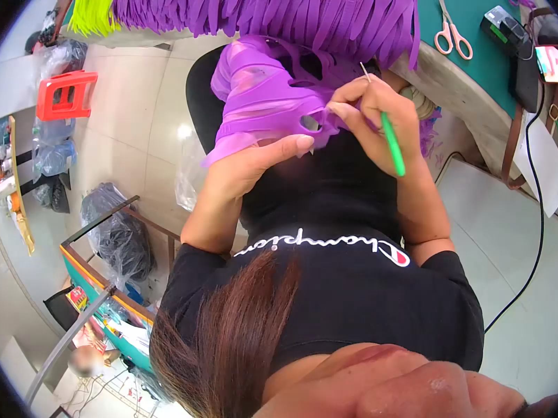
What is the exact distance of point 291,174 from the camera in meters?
0.424

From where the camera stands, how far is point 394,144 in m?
0.170

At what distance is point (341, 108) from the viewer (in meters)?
0.187

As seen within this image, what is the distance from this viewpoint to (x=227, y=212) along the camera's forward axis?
26.1 cm

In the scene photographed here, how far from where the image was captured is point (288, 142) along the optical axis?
19.9cm

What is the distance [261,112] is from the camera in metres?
0.184

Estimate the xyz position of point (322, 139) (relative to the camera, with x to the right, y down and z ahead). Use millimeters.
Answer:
(49, -78, 228)

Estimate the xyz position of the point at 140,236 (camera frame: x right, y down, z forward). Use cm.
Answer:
(-100.6, 20.6, 131.8)

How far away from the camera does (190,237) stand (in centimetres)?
32.0

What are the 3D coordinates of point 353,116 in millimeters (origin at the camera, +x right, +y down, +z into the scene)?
(71, -88, 183)

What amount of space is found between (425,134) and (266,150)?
32.38 inches

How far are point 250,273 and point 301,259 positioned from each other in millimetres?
59

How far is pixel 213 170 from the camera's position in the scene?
0.206 metres

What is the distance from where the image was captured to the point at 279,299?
194 millimetres
